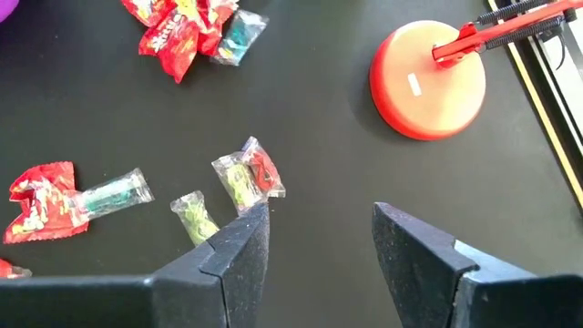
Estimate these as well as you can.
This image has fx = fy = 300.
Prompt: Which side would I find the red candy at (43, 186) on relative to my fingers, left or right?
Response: left

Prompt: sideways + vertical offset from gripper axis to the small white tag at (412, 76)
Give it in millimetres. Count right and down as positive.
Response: 125, -30

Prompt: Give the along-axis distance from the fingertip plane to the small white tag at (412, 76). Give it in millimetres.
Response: 269

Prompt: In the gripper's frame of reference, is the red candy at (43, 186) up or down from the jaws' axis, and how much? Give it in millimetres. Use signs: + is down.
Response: 65

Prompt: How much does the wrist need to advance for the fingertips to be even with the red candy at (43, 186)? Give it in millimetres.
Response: 164

